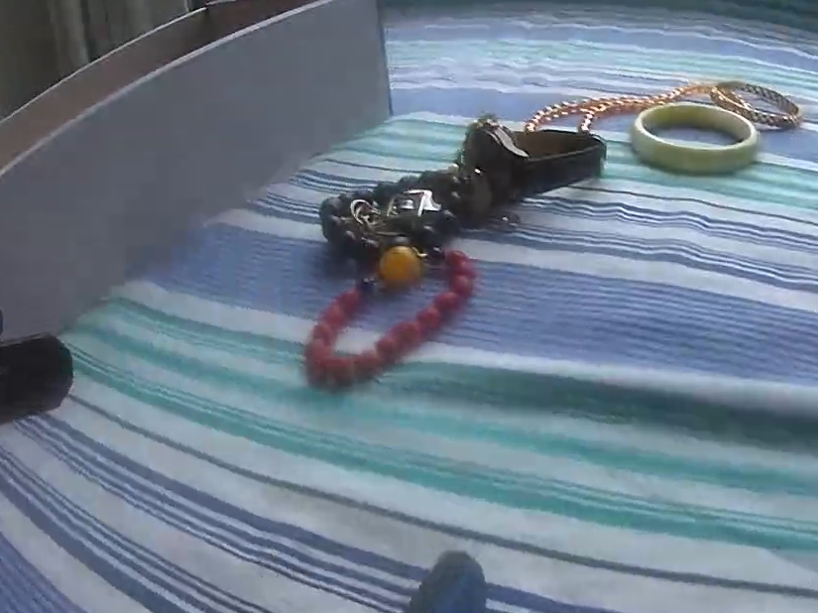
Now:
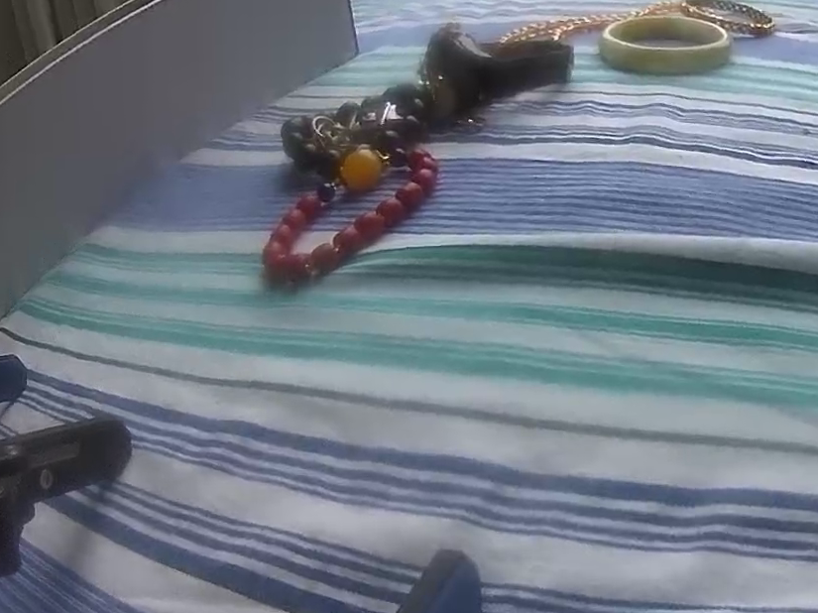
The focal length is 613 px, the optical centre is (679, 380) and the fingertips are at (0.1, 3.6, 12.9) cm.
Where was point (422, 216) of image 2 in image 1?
[461, 327]
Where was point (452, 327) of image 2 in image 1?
[493, 454]
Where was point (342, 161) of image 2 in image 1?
[381, 255]
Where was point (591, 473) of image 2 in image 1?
[616, 607]
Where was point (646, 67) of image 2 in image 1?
[675, 165]
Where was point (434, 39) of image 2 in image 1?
[471, 128]
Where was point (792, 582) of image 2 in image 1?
out of view
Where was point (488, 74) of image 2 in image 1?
[523, 172]
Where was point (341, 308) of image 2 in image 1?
[386, 421]
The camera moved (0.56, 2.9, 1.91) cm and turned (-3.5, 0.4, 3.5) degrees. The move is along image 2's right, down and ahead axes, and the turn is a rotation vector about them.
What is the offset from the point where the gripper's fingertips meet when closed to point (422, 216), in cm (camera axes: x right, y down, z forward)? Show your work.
Same point in image 1: (461, 327)
Lens distortion: too large to triangulate
Depth by eye ≈ 19.4 cm
Right of the camera ≈ -8.9 cm
Down from the camera ≈ -5.7 cm
From the fingertips = (right, down, depth) - fingertips = (-8.9, -5.7, 19.4) - (0.1, 3.6, 12.9) = (-9.0, -9.3, 6.5) cm
Between the fingers? no
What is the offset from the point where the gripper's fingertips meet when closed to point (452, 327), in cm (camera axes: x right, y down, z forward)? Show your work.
Same point in image 1: (493, 454)
Lens distortion: small
Corrected for the turn = (493, 454) rotated by (3.5, -0.4, -3.5) degrees = (493, 428)
Shift in y = 428 - 327 = 101 px
Pixels from centre = 428 - 380 = 48 px
Depth = (focal length * move down - pixels from centre * move ahead) / shift = (613 * 2.9 - 48 * 1.91) / 101 = (1777.7 - 91.68) / 101 = 1686.02 / 101 = 16.7 cm
Right of the camera ≈ -6.5 cm
Down from the camera ≈ -1.5 cm
From the fingertips = (right, down, depth) - fingertips = (-6.5, -1.5, 16.7) - (0.1, 3.6, 12.9) = (-6.6, -5.1, 3.8) cm
Between the fingers? no
